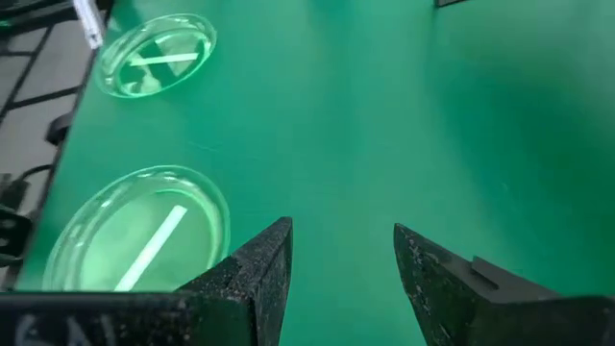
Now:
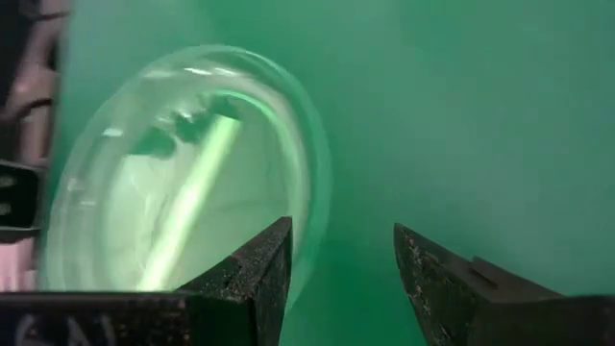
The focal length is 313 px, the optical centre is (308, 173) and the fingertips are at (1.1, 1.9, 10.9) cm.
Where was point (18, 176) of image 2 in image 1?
[19, 221]
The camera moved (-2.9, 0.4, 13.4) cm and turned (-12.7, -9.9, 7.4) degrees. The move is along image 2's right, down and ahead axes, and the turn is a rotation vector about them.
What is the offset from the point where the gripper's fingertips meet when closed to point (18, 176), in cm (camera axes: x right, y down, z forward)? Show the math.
Match in image 1: (19, 221)
Lens distortion: small
Without the rotation = (19, 221) rotated by (12.7, 9.9, -7.4) degrees = (113, 178)
Shift in x = 113 - 18 = 95 px
Pixels from centre = 113 - 308 = -195 px
Depth = (focal length * move right - pixels from centre * move ahead) / shift = (313 * (-2.9) - (-195) * 13.4) / 95 = (-907.7 - (-2613)) / 95 = 1705.3 / 95 = 18.0 cm
Right of the camera ≈ -16.9 cm
Down from the camera ≈ 0.2 cm
From the fingertips = (right, down, depth) - fingertips = (-16.9, 0.2, 18.0) - (1.1, 1.9, 10.9) = (-18.0, -1.7, 7.1) cm
Would the fingertips close on that exact spot? no
